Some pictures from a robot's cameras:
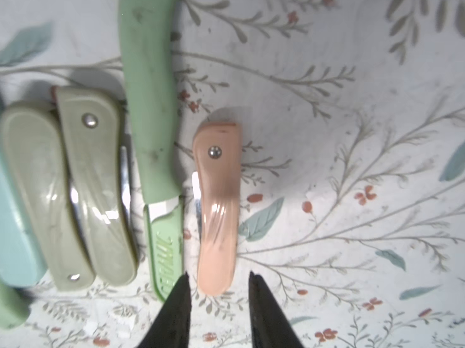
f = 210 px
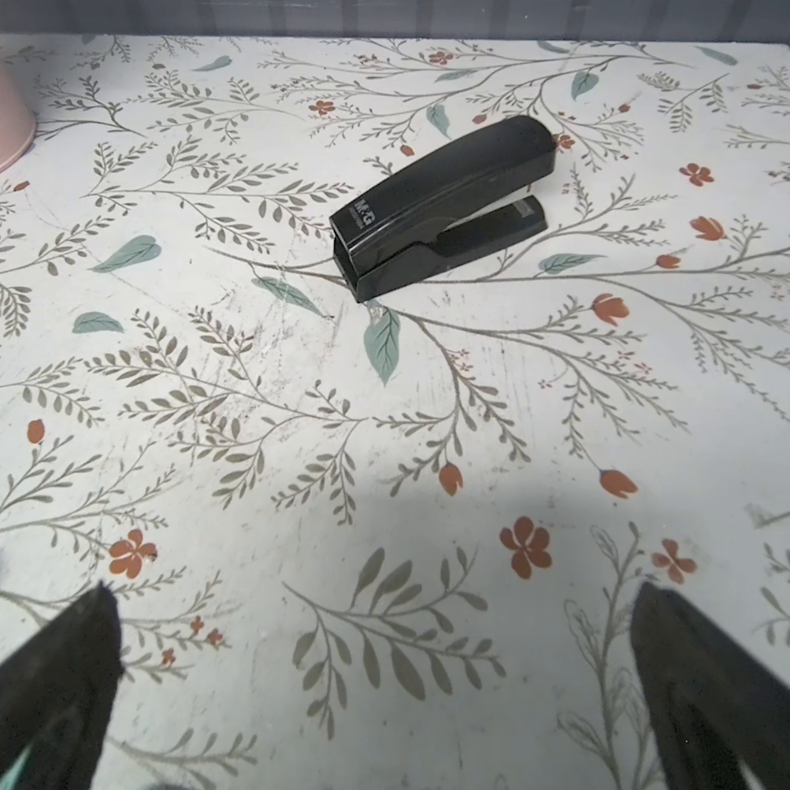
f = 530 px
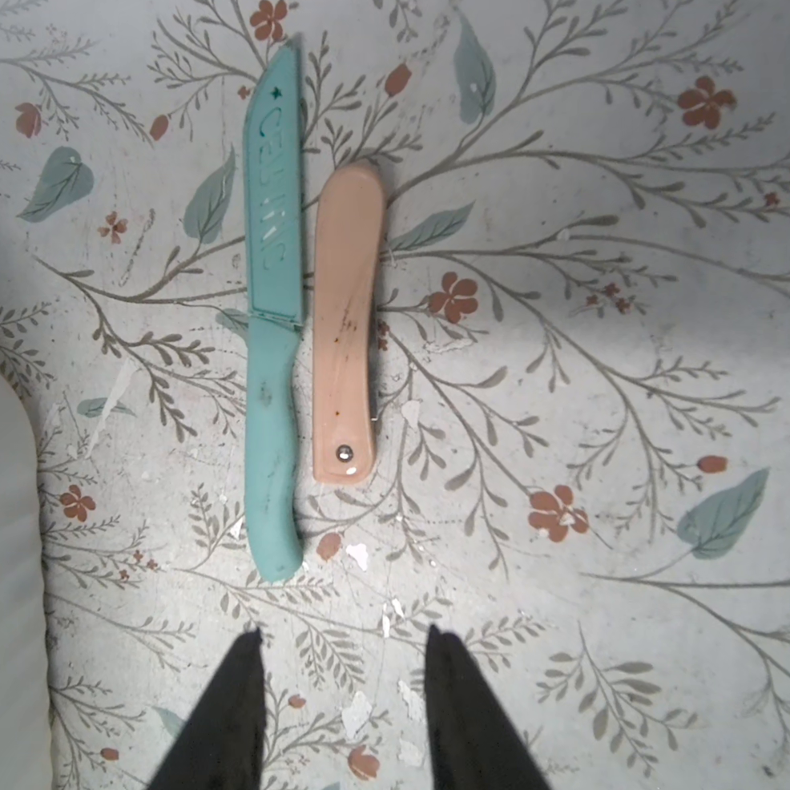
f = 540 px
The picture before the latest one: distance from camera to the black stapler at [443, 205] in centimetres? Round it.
about 22 cm
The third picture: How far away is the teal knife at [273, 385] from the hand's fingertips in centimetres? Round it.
about 11 cm
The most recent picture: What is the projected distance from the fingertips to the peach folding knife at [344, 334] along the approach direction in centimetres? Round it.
about 10 cm
